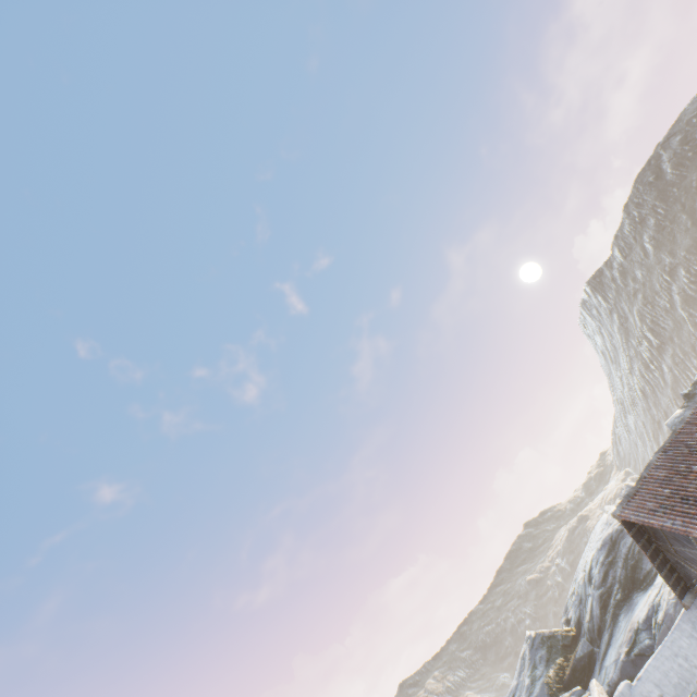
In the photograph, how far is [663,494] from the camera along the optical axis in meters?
12.4

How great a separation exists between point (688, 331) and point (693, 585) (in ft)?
297

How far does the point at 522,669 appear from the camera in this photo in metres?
26.6

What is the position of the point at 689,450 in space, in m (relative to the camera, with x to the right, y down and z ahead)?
(13.03, 3.89, 13.30)

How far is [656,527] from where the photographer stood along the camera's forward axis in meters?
12.7

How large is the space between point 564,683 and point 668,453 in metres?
20.1

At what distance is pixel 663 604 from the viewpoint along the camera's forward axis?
16.7m

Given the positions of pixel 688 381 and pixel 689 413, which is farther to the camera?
pixel 688 381

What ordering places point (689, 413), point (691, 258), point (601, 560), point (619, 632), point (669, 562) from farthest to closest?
point (691, 258) > point (601, 560) > point (619, 632) > point (689, 413) > point (669, 562)

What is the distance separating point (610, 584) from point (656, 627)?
8249 millimetres

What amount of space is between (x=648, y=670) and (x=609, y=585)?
14.9 m

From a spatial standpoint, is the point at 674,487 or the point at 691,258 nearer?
the point at 674,487

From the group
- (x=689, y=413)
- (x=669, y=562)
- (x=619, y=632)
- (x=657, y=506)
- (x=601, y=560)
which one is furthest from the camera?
(x=601, y=560)

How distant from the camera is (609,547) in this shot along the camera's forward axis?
26.1 metres

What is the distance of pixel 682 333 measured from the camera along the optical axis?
7919cm

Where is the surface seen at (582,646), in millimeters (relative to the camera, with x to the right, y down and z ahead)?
(15889, 20259, 23703)

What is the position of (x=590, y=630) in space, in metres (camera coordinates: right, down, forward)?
(16.93, 19.67, 24.34)

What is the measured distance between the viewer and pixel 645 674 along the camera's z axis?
12562 mm

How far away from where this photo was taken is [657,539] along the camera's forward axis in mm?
12961

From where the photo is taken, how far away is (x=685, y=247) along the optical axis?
77938 mm

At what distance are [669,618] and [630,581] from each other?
1014cm

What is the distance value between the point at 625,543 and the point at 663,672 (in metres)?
15.6

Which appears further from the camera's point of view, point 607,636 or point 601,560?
point 601,560
